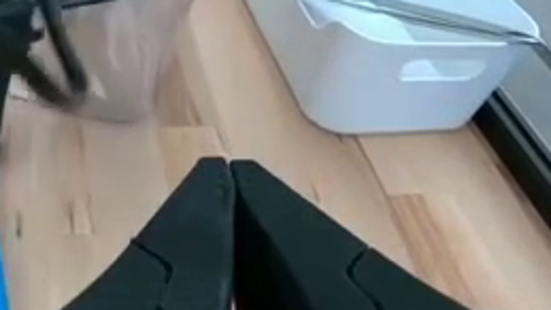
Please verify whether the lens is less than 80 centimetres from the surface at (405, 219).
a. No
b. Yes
b. Yes

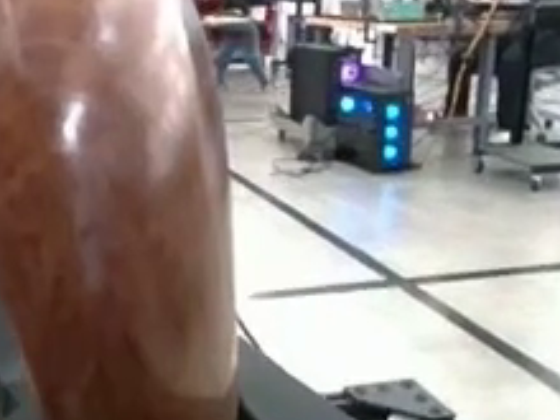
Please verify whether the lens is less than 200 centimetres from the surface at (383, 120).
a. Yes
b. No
b. No

